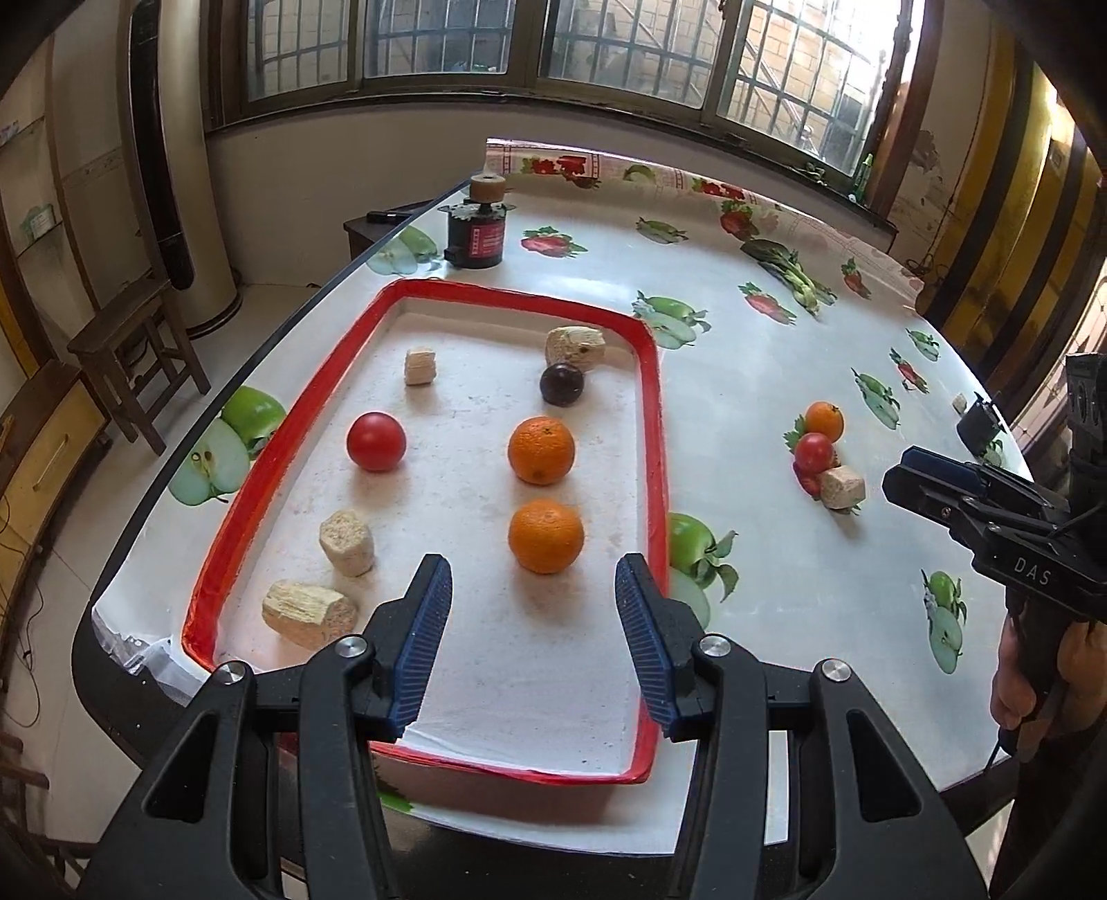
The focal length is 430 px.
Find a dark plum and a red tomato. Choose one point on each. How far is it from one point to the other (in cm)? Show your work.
Dark plum: at (561, 385), depth ≈ 26.4 cm
Red tomato: at (376, 442), depth ≈ 21.3 cm
Difference in the image plane ≈ 10.6 cm
Depth difference = 26.4 - 21.3 = 5.1 cm
Total distance = √(difference in the image plane² + depth difference²) = √(10.6² + 5.1²) = 11.8 cm
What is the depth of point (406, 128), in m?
1.108
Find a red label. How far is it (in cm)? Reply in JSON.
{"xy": [476, 236], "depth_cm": 36.5}
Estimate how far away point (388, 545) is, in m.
0.202
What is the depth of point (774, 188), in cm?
103.1
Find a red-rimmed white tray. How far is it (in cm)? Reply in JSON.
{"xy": [656, 430], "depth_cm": 24.3}
